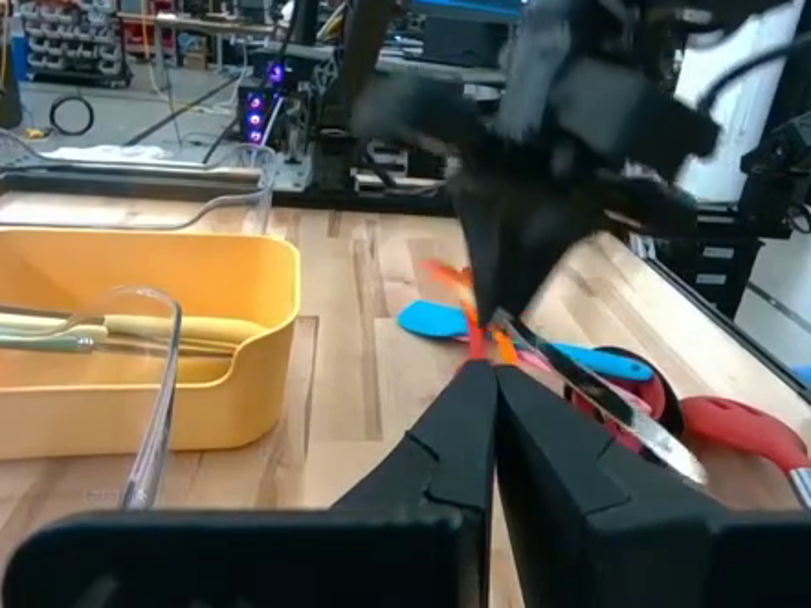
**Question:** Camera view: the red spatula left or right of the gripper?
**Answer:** right

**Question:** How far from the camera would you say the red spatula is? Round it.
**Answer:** 37 cm

